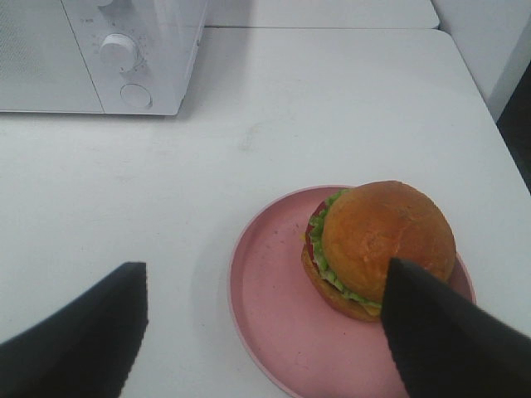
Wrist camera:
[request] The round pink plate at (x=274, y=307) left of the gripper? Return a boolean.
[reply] false
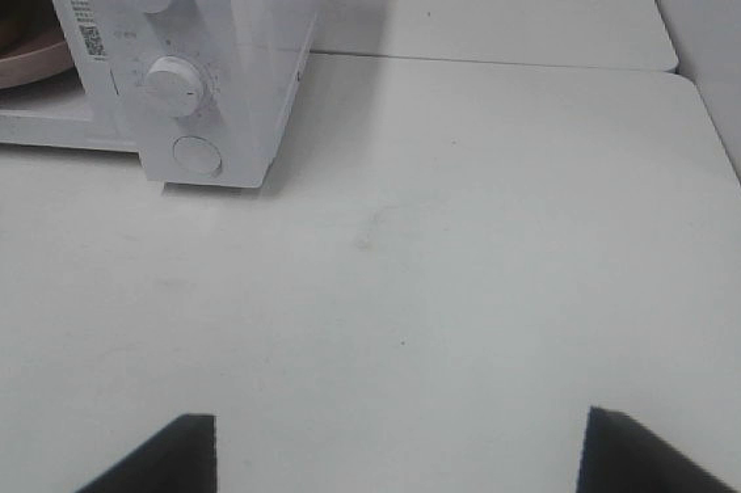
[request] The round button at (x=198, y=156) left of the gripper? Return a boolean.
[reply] true
